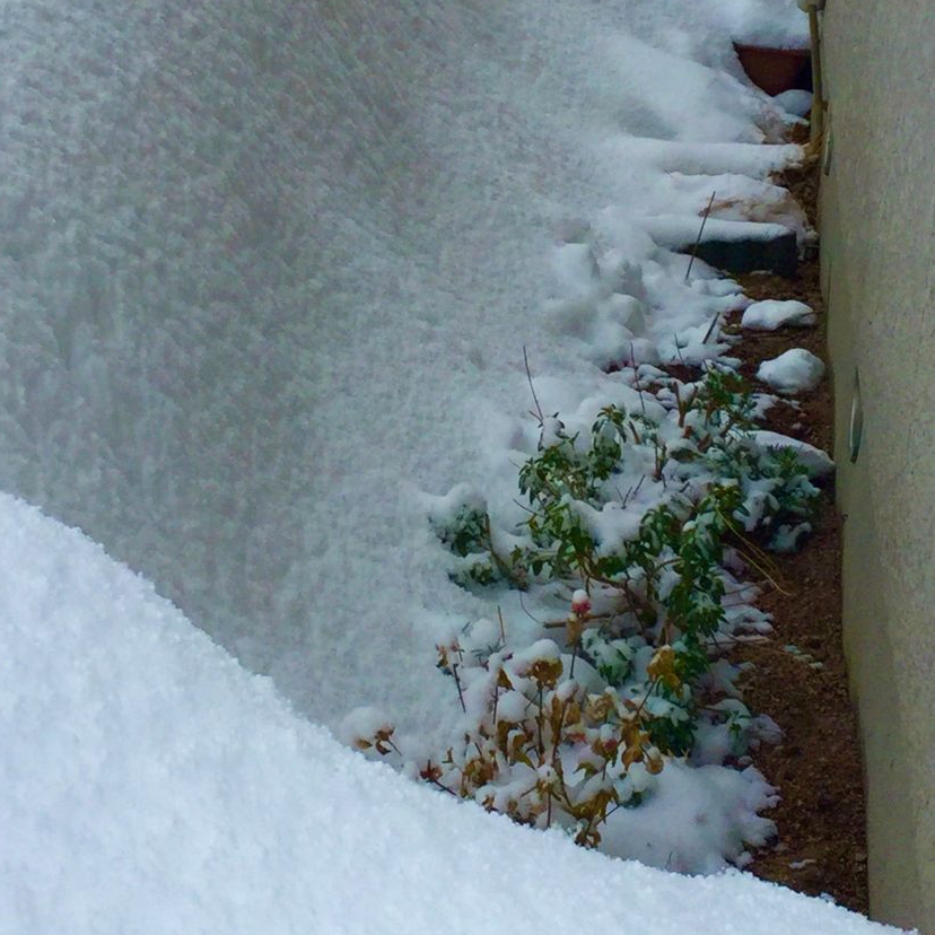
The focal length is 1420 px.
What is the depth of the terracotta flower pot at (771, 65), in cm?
435.9
